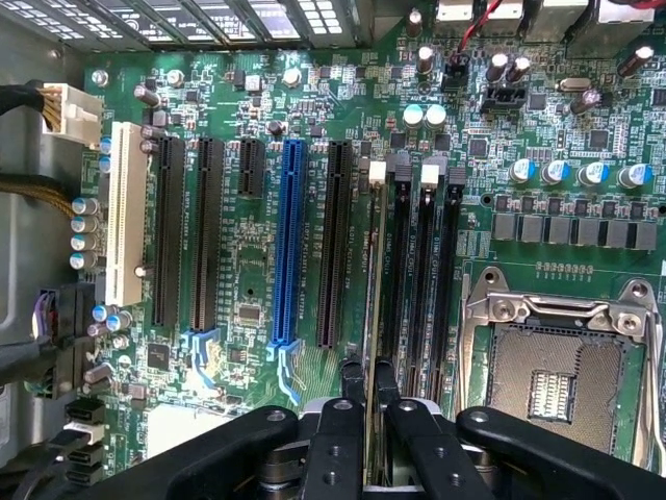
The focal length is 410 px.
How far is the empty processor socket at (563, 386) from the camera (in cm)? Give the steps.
Physical span ≈ 5.0 cm
Edges: (488, 377), (616, 394)
Apparent span = √((616 - 488)² + (394 - 377)²) = 129 px
Depth = focal length × physical span / apparent span = 410 × 5.0 / 129 = 15.9 cm
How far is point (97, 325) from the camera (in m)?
0.199
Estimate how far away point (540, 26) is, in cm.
15.2
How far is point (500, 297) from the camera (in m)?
0.167
